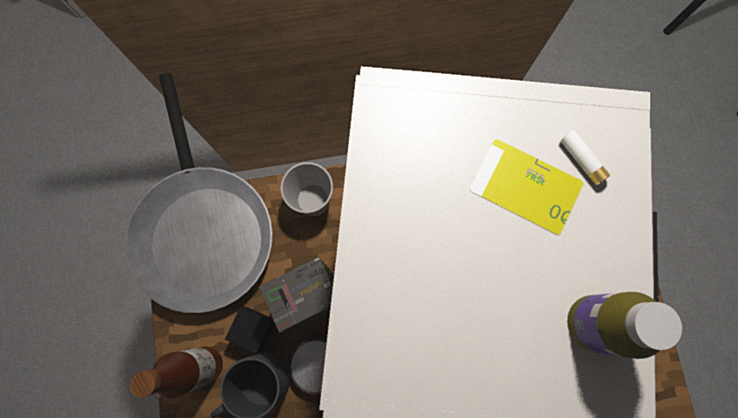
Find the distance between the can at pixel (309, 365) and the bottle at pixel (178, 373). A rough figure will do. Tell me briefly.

Straight line: 20 cm.

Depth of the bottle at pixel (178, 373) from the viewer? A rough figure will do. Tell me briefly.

Maybe 67 cm.

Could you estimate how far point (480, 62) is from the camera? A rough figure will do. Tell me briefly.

Approximately 120 cm.

